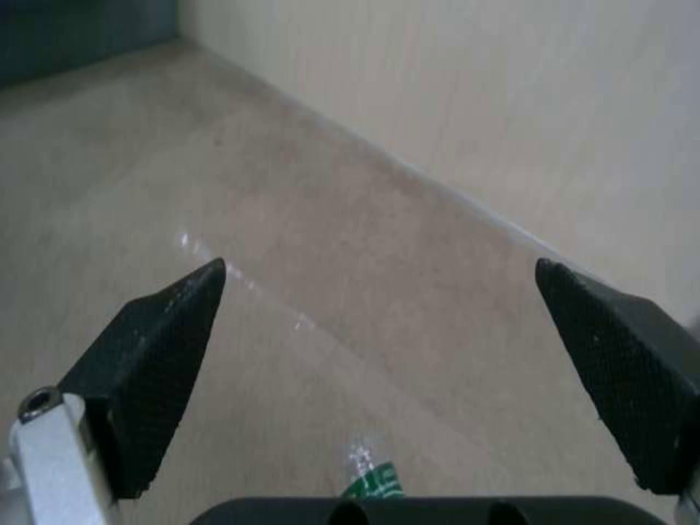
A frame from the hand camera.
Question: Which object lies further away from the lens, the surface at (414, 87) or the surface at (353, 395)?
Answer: The surface at (414, 87)

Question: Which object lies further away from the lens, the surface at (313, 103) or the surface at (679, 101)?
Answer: The surface at (313, 103)

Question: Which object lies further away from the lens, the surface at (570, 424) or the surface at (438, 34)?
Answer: The surface at (438, 34)

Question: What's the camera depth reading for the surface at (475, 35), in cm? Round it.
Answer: 58cm

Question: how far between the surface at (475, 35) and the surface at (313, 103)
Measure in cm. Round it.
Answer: 34cm

